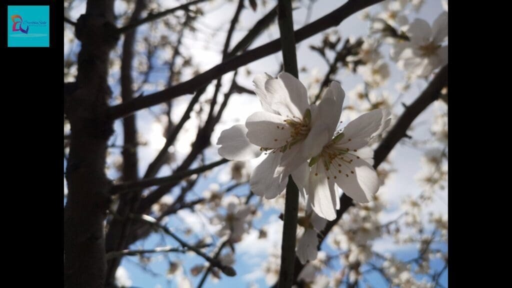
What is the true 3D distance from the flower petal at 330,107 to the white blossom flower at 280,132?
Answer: 0.025 meters
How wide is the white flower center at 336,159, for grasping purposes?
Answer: 0.020 meters
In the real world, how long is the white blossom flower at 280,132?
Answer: 0.049 meters
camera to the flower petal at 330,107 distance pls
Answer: 0.164 meters
